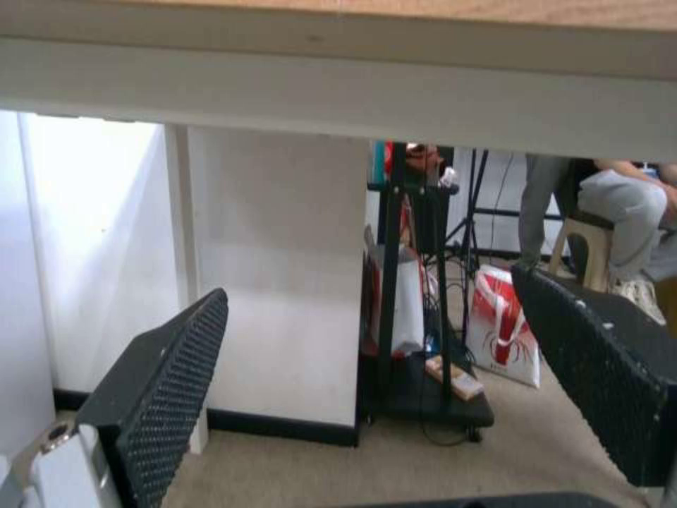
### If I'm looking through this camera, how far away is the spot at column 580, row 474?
Somewhere near 983 mm.

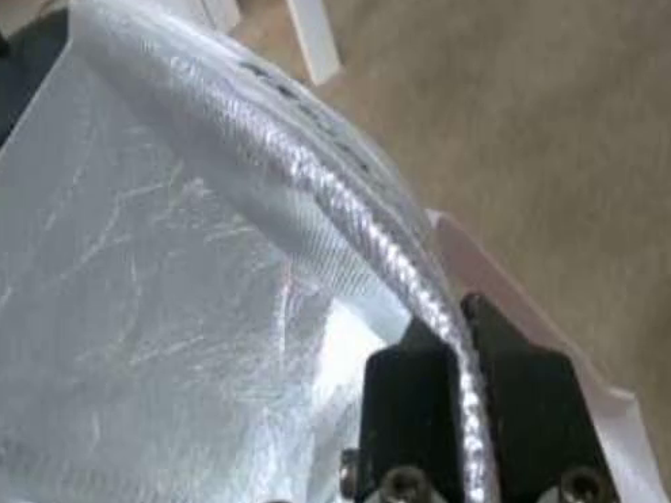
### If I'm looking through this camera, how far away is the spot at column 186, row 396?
Somewhere near 205 mm.

